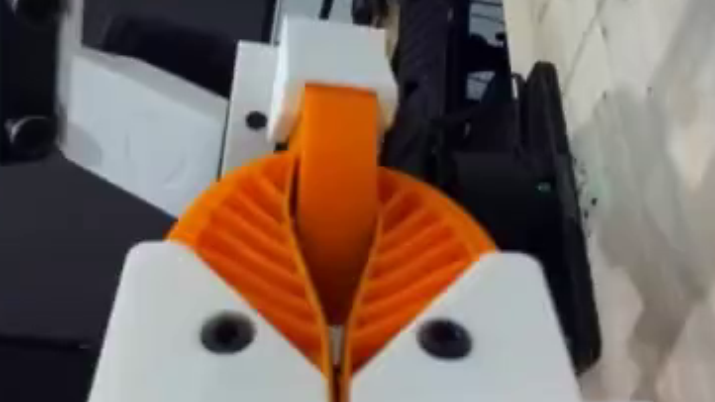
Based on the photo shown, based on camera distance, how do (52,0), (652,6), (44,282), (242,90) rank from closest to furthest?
(242,90), (52,0), (652,6), (44,282)

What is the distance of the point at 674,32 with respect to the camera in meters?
0.350

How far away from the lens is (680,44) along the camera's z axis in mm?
345

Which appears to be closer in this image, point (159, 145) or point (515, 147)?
point (159, 145)

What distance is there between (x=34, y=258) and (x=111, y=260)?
0.250 metres

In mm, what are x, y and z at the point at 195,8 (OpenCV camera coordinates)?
(-689, -814, 2976)

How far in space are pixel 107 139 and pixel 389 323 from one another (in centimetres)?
21.4

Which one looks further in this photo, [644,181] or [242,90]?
[644,181]

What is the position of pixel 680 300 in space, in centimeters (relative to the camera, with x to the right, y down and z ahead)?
(13.8, 4.2, 32.5)

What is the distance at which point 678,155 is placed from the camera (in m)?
0.336

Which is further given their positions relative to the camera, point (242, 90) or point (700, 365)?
point (700, 365)

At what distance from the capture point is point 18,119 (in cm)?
32.5

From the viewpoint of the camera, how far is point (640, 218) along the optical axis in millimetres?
363

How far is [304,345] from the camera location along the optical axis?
14.8 centimetres

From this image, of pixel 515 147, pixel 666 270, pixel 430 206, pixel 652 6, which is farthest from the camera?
pixel 515 147

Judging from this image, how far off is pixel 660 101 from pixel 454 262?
9.24 inches

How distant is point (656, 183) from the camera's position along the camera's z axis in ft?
1.155

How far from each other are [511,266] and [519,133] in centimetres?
35.8

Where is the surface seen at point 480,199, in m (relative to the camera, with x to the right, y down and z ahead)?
(0.070, -0.002, 0.426)

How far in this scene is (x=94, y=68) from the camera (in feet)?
1.024

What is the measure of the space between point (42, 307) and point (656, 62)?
2272 millimetres

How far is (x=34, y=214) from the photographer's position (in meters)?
2.426

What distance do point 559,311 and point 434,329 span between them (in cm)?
28.4
